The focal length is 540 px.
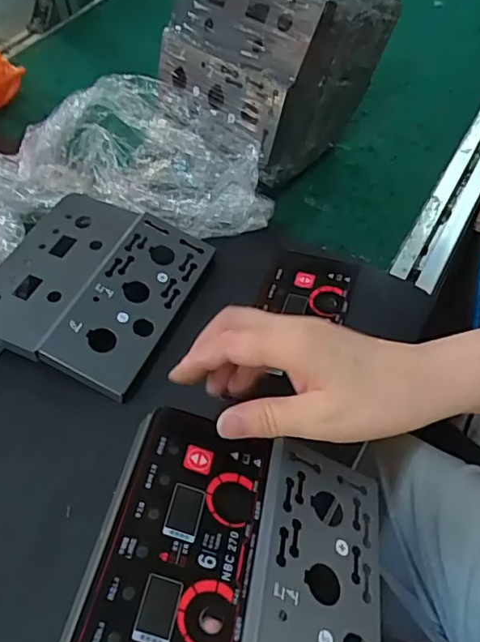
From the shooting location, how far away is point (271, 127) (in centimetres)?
48.6

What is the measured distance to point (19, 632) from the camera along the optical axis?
30.3cm

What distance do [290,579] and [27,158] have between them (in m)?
0.426

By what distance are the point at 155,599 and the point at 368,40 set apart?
1.627 feet

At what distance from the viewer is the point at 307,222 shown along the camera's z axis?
1.660 ft

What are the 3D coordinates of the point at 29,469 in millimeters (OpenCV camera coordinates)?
(-142, 100, 362)

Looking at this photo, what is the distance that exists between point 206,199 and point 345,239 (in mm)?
130

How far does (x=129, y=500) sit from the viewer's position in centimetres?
27.5

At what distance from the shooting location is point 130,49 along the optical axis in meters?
0.672

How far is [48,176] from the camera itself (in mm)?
512

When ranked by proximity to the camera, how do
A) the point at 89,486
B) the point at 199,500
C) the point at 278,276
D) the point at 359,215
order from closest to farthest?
the point at 199,500
the point at 89,486
the point at 278,276
the point at 359,215

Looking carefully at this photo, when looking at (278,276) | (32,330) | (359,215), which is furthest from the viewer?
(359,215)

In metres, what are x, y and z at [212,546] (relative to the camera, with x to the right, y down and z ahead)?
(-0.014, 0.113, 0.270)

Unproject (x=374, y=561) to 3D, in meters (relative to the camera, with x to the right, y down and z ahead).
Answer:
(0.074, 0.132, 0.300)

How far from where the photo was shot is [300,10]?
44.4cm

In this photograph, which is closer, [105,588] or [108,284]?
[105,588]

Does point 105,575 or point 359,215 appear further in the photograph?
point 359,215

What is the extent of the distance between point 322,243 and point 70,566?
324 mm

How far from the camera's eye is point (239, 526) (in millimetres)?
281

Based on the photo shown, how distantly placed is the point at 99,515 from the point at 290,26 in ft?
1.320

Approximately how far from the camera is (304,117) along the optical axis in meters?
0.496

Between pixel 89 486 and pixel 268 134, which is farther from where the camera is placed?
pixel 268 134

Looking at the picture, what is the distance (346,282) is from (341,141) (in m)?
0.213
